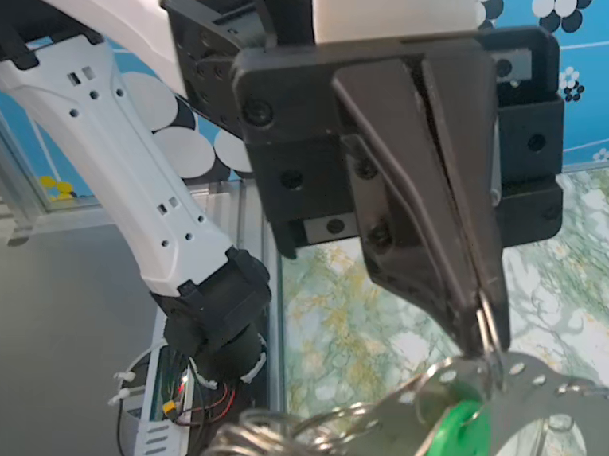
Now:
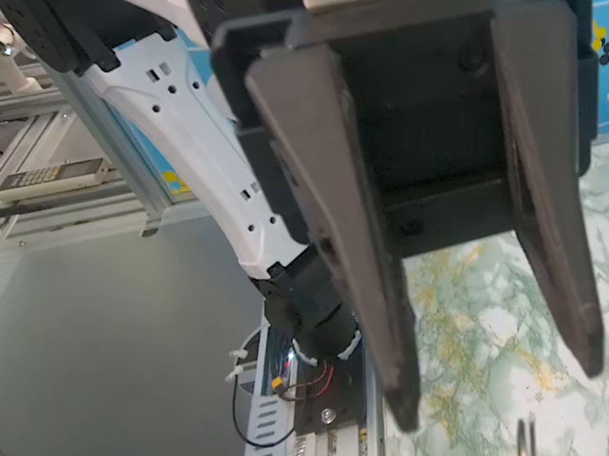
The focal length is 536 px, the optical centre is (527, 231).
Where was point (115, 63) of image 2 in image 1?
moved
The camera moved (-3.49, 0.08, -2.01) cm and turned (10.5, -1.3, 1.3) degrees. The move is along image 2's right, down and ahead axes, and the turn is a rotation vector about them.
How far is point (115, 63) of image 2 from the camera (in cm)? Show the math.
Same point in image 1: it moved, so can't triangulate
Depth ≈ 34.8 cm
